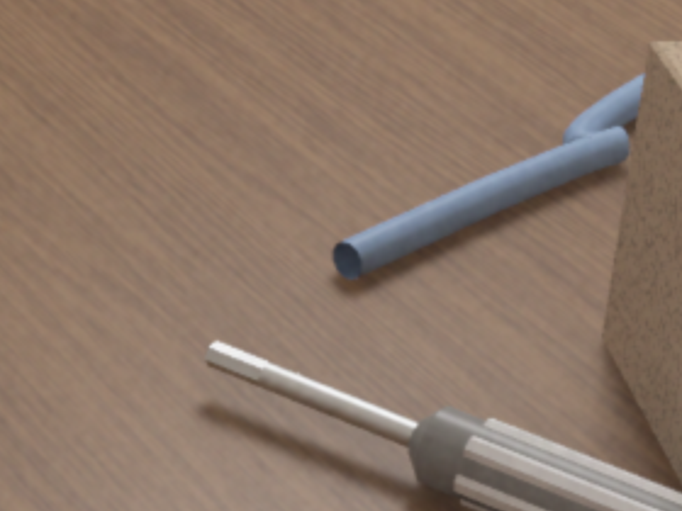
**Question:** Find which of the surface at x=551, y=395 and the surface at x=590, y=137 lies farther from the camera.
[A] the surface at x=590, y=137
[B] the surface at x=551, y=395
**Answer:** [A]

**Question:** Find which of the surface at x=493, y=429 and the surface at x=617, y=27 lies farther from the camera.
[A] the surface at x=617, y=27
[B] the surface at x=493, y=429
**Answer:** [A]

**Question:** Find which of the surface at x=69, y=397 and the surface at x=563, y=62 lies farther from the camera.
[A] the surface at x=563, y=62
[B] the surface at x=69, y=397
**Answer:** [A]

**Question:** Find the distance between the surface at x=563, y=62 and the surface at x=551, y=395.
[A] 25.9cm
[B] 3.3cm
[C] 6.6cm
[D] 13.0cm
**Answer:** [D]

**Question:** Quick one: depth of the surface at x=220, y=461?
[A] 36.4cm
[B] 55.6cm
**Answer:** [A]

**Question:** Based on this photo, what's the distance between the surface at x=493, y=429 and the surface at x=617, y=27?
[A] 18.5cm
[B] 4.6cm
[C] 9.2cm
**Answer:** [A]

